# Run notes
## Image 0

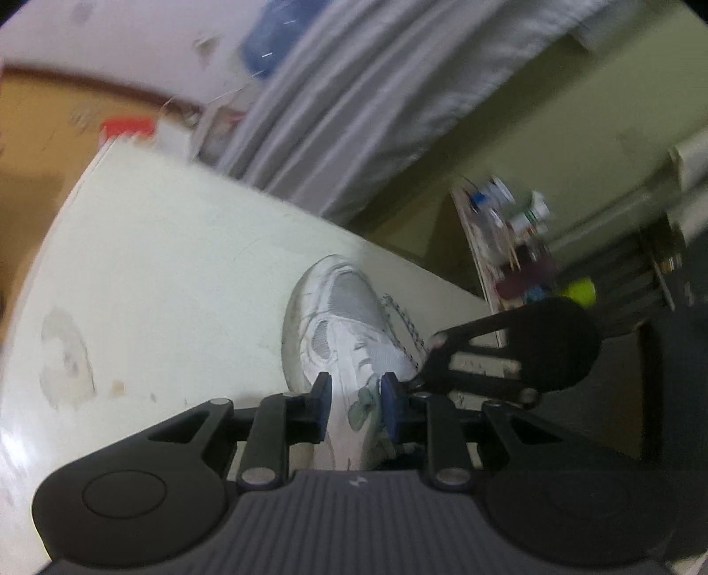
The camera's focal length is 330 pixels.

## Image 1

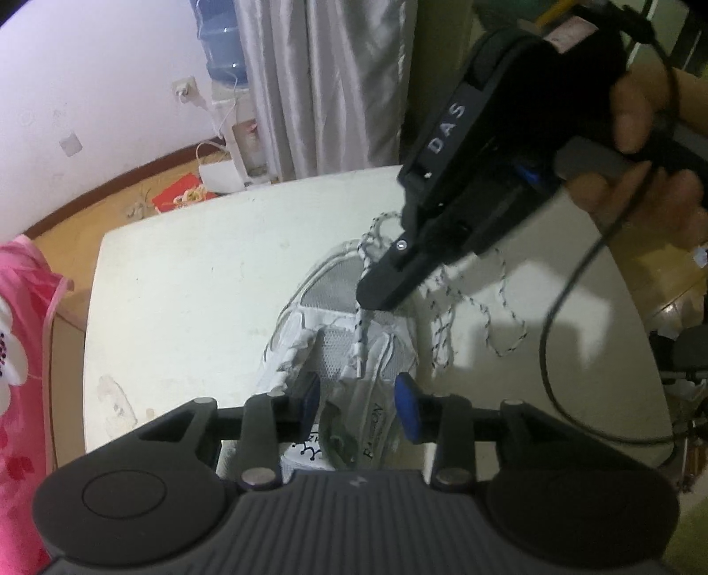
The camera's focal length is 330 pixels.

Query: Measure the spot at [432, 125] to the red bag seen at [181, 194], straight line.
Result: distance from the spot at [432, 125] to the red bag seen at [181, 194] is roughly 1.139 metres
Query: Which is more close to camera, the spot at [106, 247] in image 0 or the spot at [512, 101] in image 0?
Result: Comparing the spot at [106, 247] in image 0 with the spot at [512, 101] in image 0, the nearer to the camera is the spot at [106, 247] in image 0.
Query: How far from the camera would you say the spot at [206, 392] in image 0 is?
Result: Relative to the camera, the spot at [206, 392] in image 0 sits at a depth of 0.198 metres.
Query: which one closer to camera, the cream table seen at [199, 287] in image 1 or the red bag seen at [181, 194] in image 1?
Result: Of the cream table seen at [199, 287] in image 1 and the red bag seen at [181, 194] in image 1, nearest the camera position is the cream table.
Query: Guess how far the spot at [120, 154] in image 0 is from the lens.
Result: Looking through the camera, the spot at [120, 154] in image 0 is about 0.211 metres away.
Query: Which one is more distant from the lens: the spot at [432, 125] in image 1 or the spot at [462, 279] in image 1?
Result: Between the spot at [432, 125] in image 1 and the spot at [462, 279] in image 1, the more distant from the lens is the spot at [462, 279] in image 1.
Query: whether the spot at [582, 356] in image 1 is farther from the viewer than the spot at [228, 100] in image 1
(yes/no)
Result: No.
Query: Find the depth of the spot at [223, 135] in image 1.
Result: Measured from the camera, the spot at [223, 135] in image 1 is 0.875 metres away.
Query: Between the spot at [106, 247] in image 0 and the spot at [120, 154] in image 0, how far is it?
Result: Between the spot at [120, 154] in image 0 and the spot at [106, 247] in image 0, the distance is 0.097 metres.
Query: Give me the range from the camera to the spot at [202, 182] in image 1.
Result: The spot at [202, 182] in image 1 appears at a camera distance of 1.027 metres.
